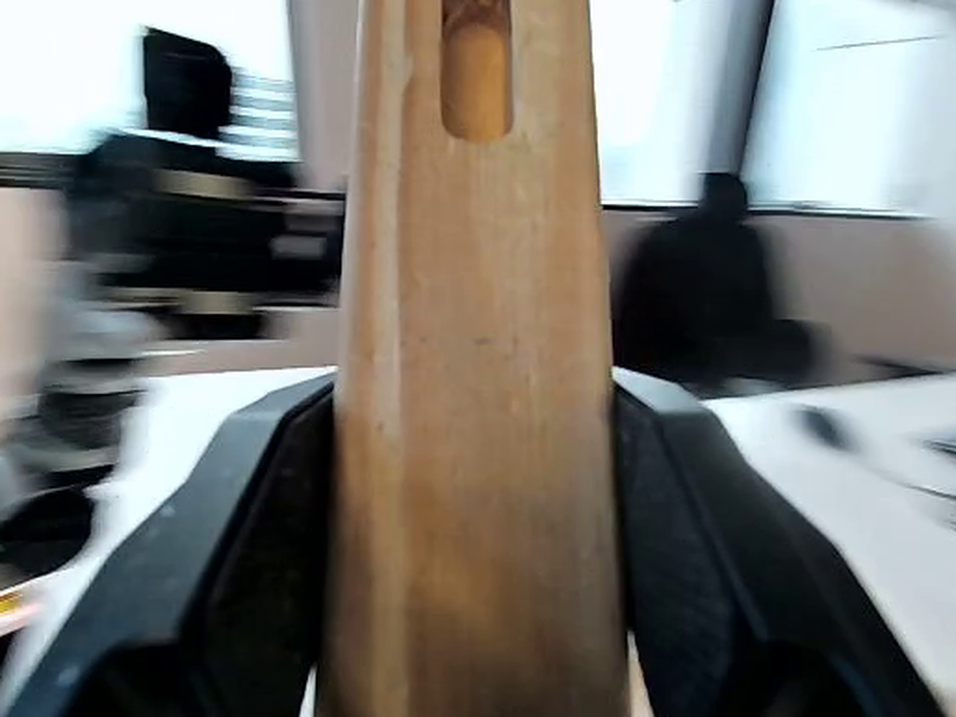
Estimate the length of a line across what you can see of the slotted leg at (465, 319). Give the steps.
Real size ≈ 3.8 cm
Opposite edges: (344, 319), (607, 319)
Apparent size = 607 - 344 = 263 px
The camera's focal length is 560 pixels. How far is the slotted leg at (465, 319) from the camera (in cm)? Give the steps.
Distance = focal length * real size / apparent size = 560 * 3.8 / 263 = 8.1 cm
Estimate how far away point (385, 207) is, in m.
0.081
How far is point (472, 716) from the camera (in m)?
0.070
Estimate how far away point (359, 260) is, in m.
0.081
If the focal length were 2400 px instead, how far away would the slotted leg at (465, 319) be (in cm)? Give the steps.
Distance = focal length * real size / apparent size = 2400 * 3.8 / 263 = 34.7 cm
